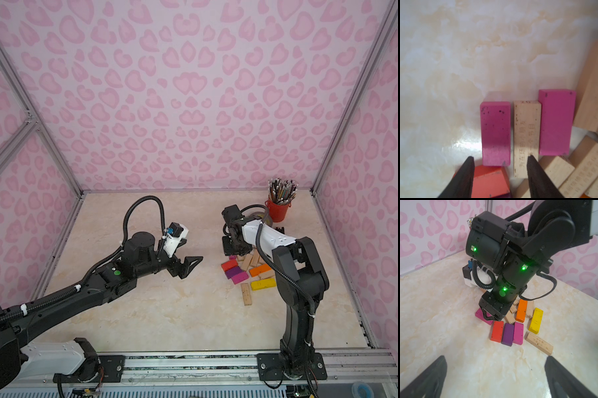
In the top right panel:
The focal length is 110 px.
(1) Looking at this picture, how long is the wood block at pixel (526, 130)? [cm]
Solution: about 7.8 cm
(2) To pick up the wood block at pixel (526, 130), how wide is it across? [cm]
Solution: about 2.6 cm
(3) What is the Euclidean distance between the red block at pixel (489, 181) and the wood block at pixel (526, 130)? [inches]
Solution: about 2.7 in
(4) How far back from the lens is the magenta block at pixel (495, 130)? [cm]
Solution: about 10.8 cm
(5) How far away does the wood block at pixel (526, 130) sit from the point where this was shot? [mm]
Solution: about 110 mm
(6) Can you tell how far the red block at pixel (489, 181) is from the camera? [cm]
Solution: about 12.2 cm
